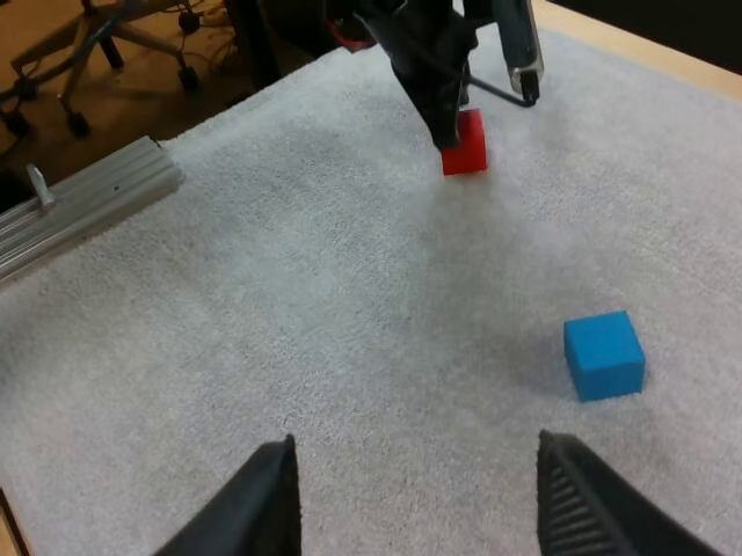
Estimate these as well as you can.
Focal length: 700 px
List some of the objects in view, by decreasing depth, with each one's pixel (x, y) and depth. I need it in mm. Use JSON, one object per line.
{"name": "office chair", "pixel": [74, 33], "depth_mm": 2363}
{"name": "blue cube", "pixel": [604, 355], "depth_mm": 443}

